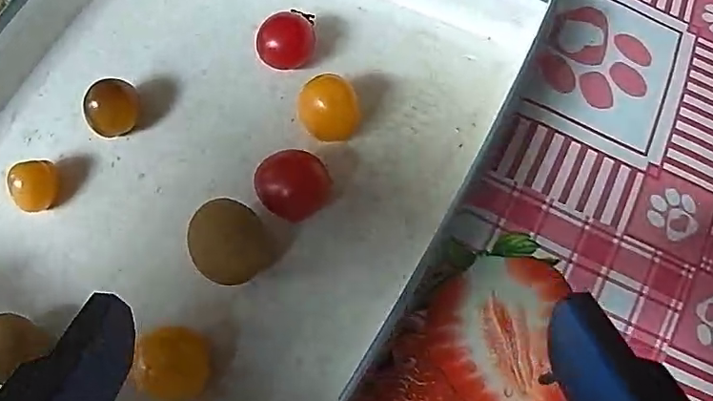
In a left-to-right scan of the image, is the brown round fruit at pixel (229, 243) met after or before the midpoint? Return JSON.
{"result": "before"}

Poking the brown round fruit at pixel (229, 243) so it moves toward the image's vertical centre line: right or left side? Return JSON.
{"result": "left"}

